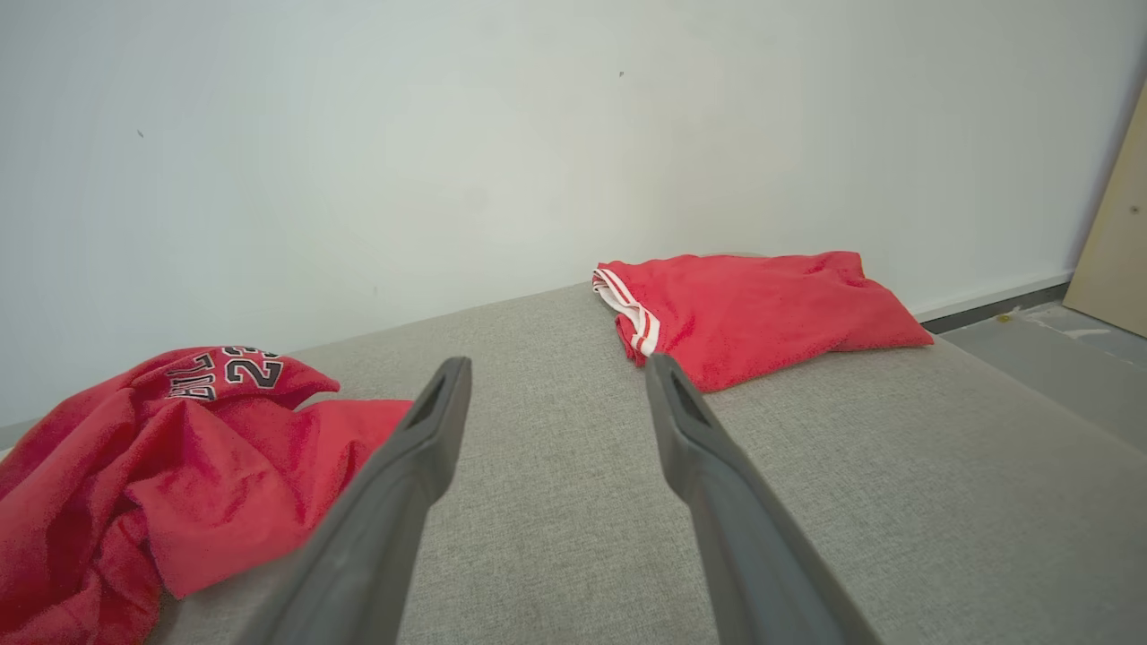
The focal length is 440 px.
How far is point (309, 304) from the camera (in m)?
0.584
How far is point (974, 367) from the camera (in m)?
0.271
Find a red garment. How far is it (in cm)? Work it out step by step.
Position in the image: (742, 314)
Endpoints: (617, 330), (901, 305)
Span in pixels = √((901 − 617)² + (330 − 305)²) = 285 px
Physical span ≈ 20.3 cm
Depth = focal length × physical span ÷ span in pixels = 440 × 20.3 ÷ 285 = 31.3 cm
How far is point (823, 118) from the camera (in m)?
0.591
